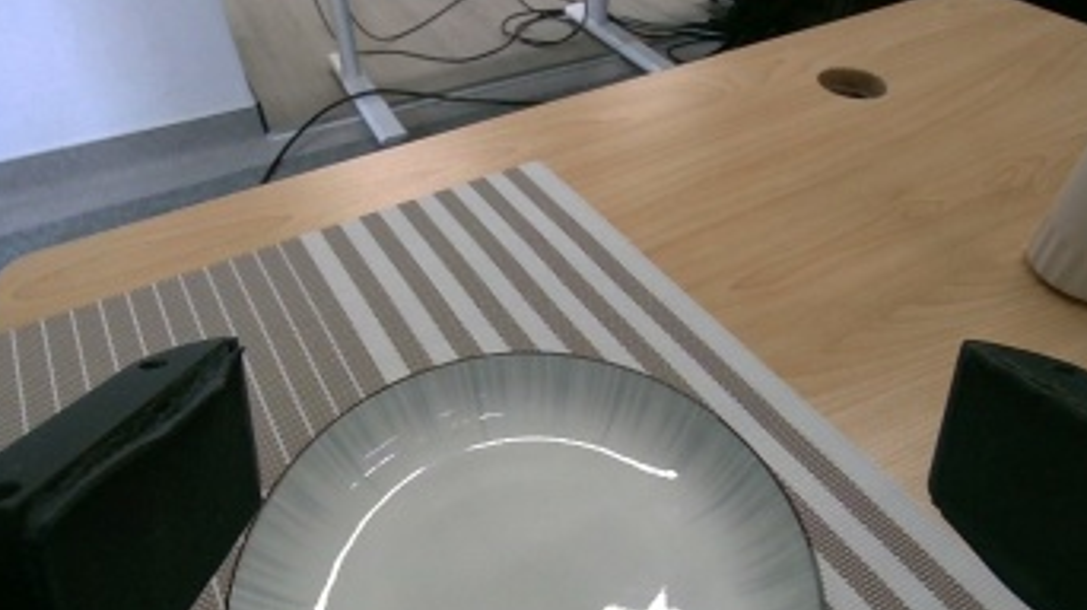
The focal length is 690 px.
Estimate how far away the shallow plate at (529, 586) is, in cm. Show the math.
True size ≈ 17.6 cm
Edges: (246, 552), (808, 552)
Apparent size = 808 - 246 = 562 px
Depth = focal length · true size / apparent size = 690 · 17.6 / 562 = 21.6 cm
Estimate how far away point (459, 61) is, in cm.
189.1
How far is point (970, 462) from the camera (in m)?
0.08
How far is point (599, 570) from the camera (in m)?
0.24
